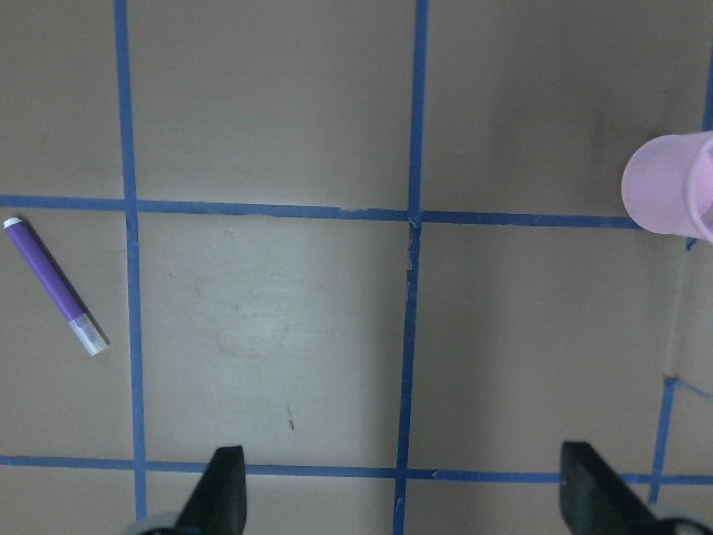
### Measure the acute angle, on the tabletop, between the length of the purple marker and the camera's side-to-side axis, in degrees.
62 deg

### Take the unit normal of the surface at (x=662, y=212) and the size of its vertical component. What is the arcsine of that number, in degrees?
3 deg

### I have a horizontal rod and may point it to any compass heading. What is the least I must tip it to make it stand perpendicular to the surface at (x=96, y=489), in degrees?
90 deg

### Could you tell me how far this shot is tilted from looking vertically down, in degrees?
10 deg

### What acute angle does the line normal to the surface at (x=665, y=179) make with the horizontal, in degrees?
4 deg

